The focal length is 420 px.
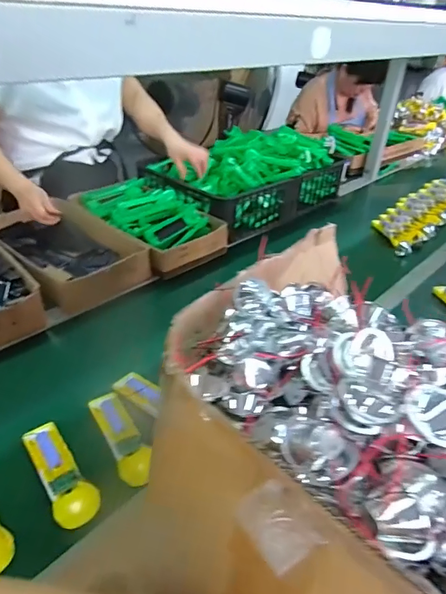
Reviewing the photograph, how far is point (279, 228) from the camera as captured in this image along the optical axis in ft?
4.10

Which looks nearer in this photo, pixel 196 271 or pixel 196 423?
pixel 196 423

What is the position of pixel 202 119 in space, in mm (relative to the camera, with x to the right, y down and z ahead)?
(-87, -739, 1754)

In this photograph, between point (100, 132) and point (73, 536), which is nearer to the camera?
point (73, 536)

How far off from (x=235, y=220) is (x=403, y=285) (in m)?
0.44

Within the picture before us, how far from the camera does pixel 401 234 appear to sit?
45.78 inches

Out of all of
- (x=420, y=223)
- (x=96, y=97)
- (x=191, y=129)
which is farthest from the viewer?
(x=191, y=129)

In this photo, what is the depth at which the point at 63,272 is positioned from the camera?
99.8cm

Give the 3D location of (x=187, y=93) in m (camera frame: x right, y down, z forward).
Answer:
(-0.138, -0.790, 1.635)

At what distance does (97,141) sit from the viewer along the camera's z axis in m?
1.16

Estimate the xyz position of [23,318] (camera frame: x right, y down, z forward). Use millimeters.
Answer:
(-367, 39, 774)

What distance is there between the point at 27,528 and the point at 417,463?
440 mm

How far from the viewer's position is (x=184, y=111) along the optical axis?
5.418 feet

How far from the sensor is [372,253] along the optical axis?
1.14m

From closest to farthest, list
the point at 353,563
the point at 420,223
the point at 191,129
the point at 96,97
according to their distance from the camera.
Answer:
the point at 353,563 → the point at 96,97 → the point at 420,223 → the point at 191,129

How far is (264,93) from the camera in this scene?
1923 millimetres

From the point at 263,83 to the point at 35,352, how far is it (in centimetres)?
163.1

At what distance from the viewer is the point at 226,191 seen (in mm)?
1149

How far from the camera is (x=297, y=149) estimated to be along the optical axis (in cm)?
123.3

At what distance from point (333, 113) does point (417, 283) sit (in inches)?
46.15

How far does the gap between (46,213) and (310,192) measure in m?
0.75

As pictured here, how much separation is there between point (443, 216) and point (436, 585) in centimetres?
118.5

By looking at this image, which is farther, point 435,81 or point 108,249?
point 435,81
